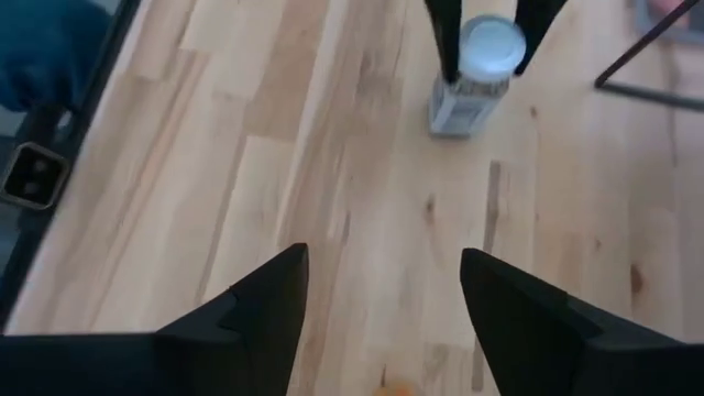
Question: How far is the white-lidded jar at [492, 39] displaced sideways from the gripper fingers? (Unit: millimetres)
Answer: 81 millimetres to the right

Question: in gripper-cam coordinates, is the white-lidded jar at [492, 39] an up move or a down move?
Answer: Up

